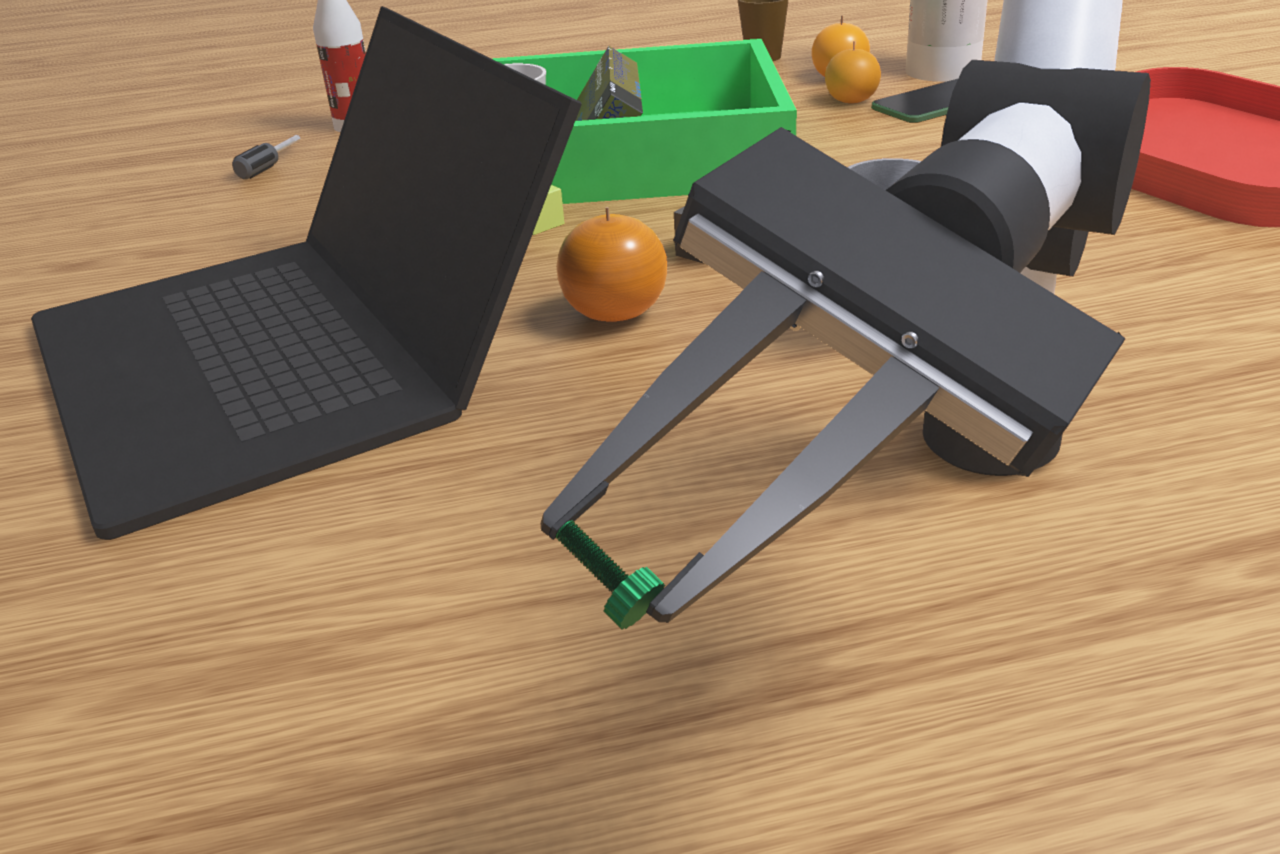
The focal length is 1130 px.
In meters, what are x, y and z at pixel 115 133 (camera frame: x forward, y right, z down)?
(1.359, -0.634, -0.355)

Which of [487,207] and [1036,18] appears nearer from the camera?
[1036,18]

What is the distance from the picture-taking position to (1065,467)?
0.675 m

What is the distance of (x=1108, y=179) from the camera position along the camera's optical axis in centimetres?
42.5

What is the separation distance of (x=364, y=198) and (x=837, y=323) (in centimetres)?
66.6

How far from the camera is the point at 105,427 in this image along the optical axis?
759 mm

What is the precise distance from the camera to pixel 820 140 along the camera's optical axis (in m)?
1.185

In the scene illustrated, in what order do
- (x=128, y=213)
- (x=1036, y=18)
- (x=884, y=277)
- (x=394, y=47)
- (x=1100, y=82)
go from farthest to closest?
(x=128, y=213), (x=394, y=47), (x=1036, y=18), (x=1100, y=82), (x=884, y=277)

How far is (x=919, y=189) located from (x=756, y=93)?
34.92 inches

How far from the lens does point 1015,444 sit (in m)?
0.325

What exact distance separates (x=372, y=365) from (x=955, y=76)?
85.1 centimetres

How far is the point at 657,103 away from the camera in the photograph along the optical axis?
4.189 ft

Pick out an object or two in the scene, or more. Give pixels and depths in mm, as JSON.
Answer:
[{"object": "screwdriver", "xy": [259, 158], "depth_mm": 1191}]

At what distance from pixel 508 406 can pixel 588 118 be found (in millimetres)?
444

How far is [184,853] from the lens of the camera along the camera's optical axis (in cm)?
48.1

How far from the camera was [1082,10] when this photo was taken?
0.456m

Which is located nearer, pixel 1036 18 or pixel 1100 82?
pixel 1100 82

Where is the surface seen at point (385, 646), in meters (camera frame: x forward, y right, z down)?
(0.581, -0.131, 0.113)
